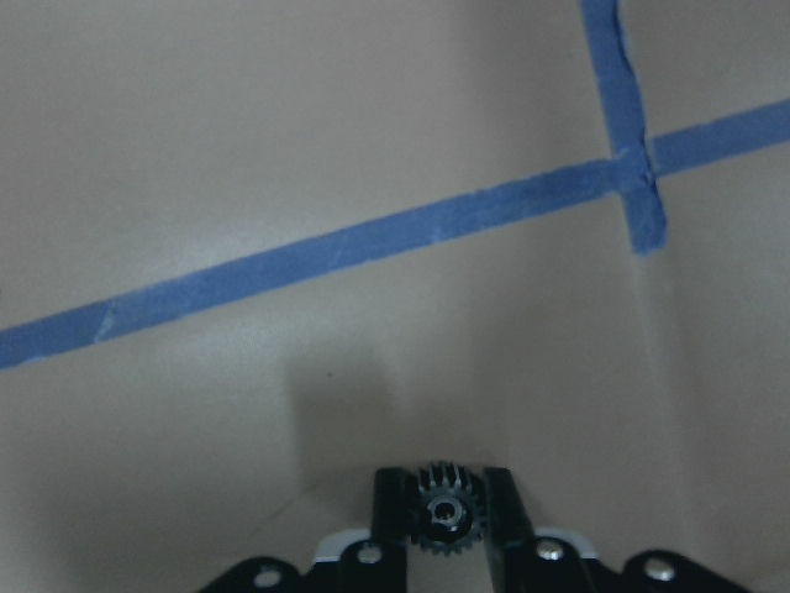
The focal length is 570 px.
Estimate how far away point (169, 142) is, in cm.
14.1
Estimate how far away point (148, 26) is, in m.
0.136
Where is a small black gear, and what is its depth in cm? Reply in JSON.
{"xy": [448, 509], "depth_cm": 14.1}
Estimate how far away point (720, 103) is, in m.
0.141
